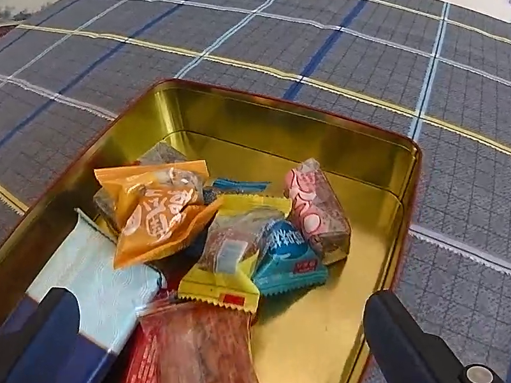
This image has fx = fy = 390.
(1) Suppose a pointer is wrongly resting on the blue-and-white pack instead of the teal packet located at (285, 257). To fix it, should it slide left or right in the picture? Answer in JSON.
Solution: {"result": "right"}
(2) Would a hand coming straight in from the left edge of the frame pass the blue-and-white pack's horizontal position before reaching the pink packet located at (317, 209)'s? Answer in JSON.
Solution: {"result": "yes"}
(3) Calling sorted(objects, key=lambda o: o.y) on pixel coordinates with y pointing down, which is first, the pink packet located at (317, 209) or the blue-and-white pack? Answer in JSON.
Solution: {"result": "the pink packet"}
(4) In the camera image, which way does the gripper travel when it goes straight from the teal packet located at (285, 257) over to the orange packet located at (158, 218): left or right? Answer in JSON.
Solution: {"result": "left"}
